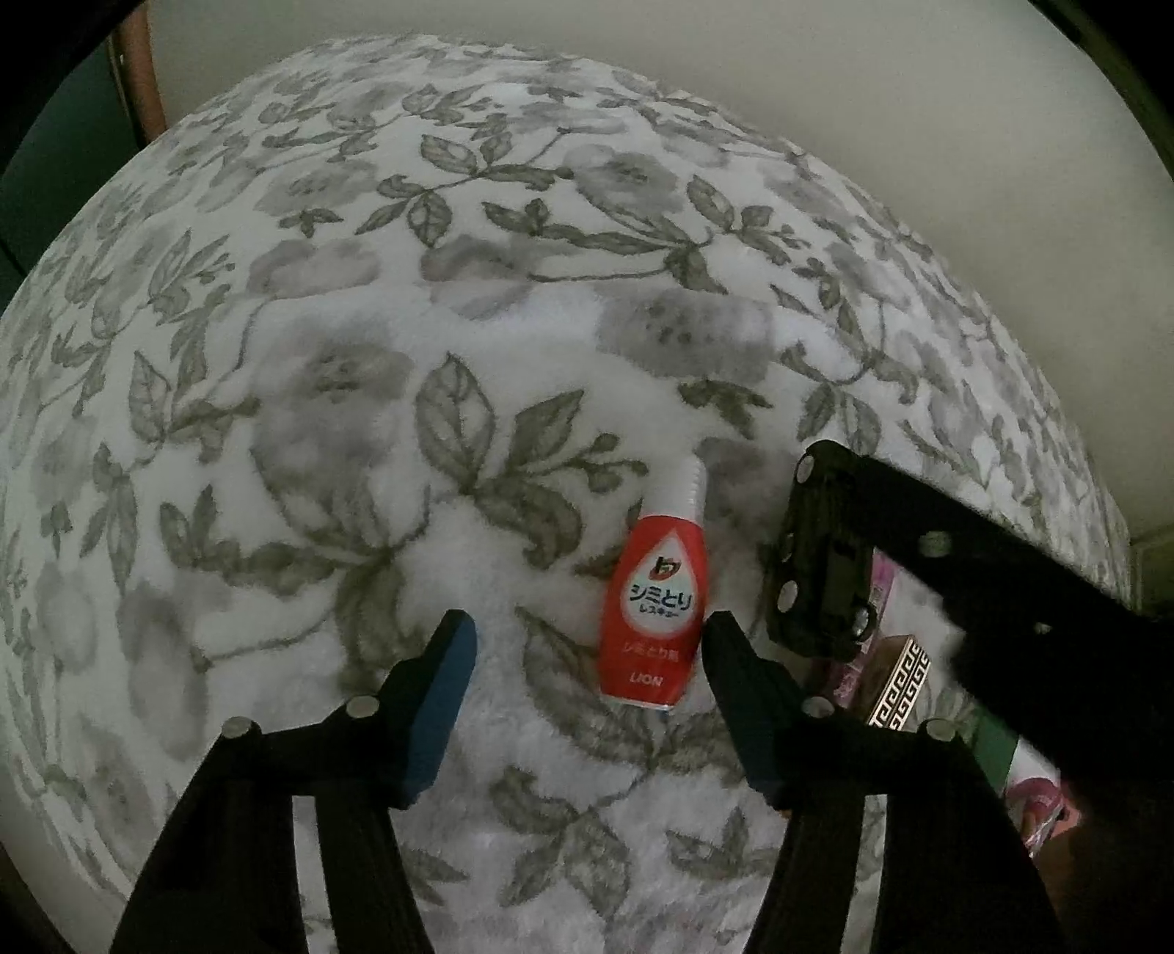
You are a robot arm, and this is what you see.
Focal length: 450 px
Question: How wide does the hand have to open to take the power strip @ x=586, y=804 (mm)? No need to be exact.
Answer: Not in view.

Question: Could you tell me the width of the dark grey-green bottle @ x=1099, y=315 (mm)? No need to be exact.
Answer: Not in the image.

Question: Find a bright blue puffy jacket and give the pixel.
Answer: No bright blue puffy jacket in view.

